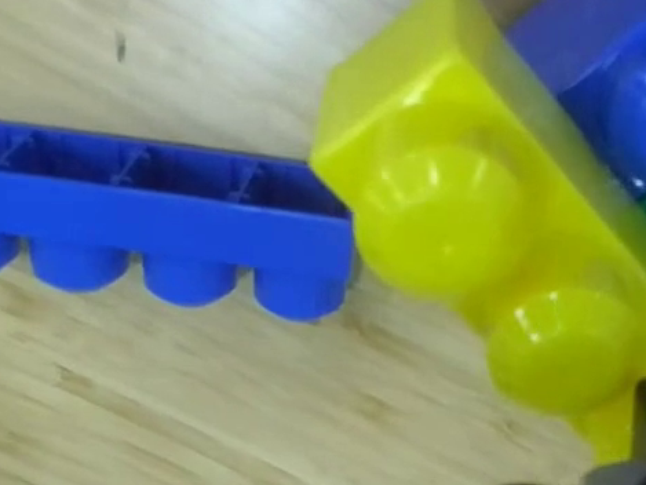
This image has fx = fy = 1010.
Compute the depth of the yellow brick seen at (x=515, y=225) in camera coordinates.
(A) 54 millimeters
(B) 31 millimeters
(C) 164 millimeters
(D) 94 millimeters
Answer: C
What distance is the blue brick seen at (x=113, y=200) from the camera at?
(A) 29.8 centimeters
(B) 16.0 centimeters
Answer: A
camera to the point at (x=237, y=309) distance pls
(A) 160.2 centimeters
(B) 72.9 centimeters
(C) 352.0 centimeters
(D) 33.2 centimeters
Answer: D
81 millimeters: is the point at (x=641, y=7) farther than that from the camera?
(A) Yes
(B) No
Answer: A
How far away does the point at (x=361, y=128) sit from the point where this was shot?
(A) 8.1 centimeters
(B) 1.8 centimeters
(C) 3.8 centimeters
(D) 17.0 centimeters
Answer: D
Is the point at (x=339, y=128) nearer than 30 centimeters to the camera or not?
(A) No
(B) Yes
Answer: B
